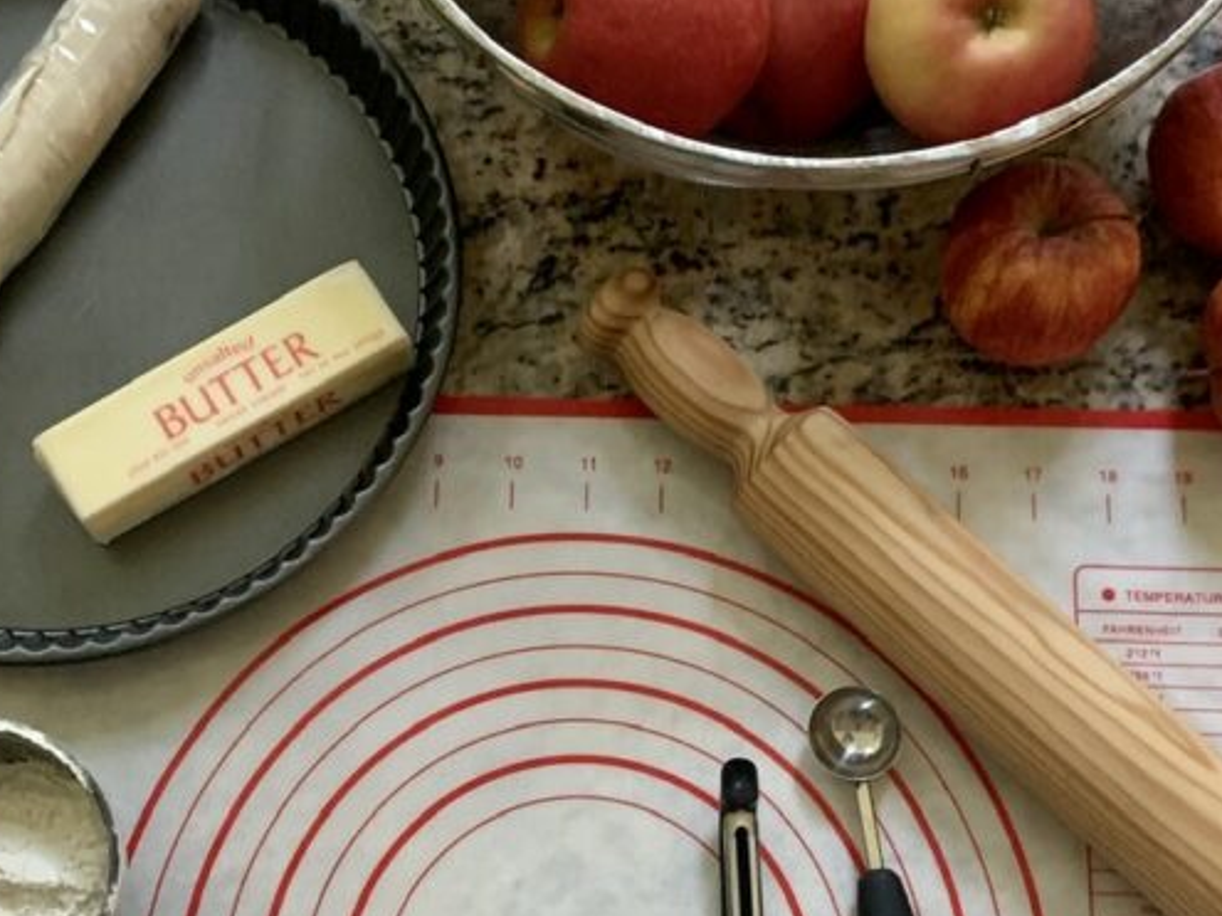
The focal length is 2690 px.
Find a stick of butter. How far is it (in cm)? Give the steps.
Pixel: (223, 401)
Edge pixels: (62, 495), (391, 309)
Span in pixels = √((391 - 62)² + (495 - 309)²) = 378 px
Physical span ≈ 11.7 cm
Depth = focal length · physical span / span in pixels = 2690 · 11.7 / 378 = 83.3 cm
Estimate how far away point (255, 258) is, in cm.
87.0
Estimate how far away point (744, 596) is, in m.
0.865
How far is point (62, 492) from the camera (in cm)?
83.6
